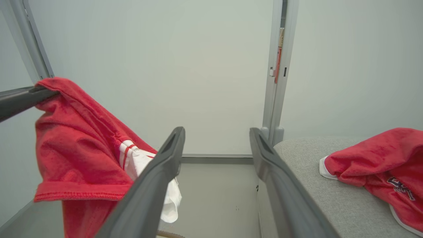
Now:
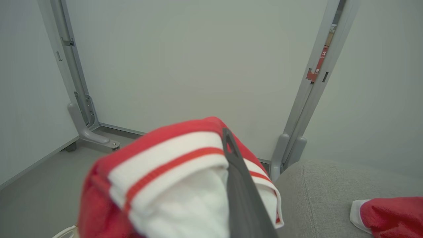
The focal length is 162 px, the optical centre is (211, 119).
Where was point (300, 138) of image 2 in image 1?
[278, 128]
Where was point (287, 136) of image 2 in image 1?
[267, 128]
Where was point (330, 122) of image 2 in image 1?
[299, 109]
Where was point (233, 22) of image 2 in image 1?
[200, 40]
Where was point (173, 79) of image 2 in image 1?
[155, 97]
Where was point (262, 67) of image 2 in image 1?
[232, 72]
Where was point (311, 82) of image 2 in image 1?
[275, 78]
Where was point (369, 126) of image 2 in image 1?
[331, 105]
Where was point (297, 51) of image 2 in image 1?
[258, 54]
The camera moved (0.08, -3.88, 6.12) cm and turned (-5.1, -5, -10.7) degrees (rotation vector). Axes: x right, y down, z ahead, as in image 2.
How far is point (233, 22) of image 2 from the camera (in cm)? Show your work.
In image 1: (200, 40)
Lens distortion: small
Without the rotation = (200, 40) rotated by (5.1, 5, 10.7) degrees = (231, 22)
Disparity in x = 231 - 233 = -2 px, too small to triangulate
Estimated depth ≈ 52.0 cm
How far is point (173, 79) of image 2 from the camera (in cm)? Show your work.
In image 1: (155, 97)
Lens distortion: small
Without the rotation = (155, 97) rotated by (5.1, 5, 10.7) degrees = (176, 74)
Disparity in y = 74 - 79 = -5 px, too small to triangulate
Estimated depth ≈ 66.2 cm
